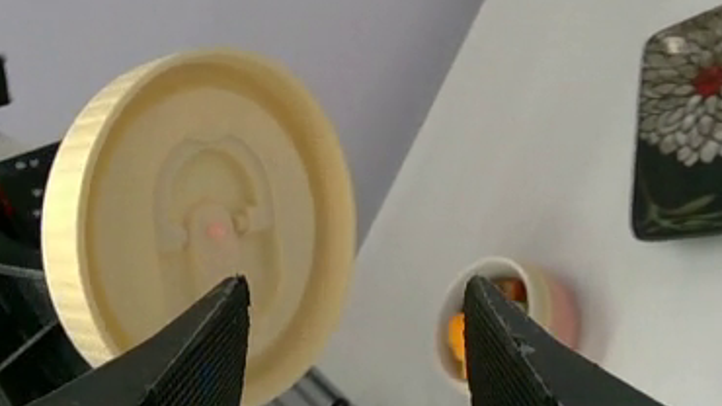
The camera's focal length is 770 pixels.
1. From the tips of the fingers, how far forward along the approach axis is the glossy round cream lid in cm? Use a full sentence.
In the pointing direction, the distance still to close between the jaws and the glossy round cream lid is 7.8 cm.
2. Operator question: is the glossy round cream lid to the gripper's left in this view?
Yes.
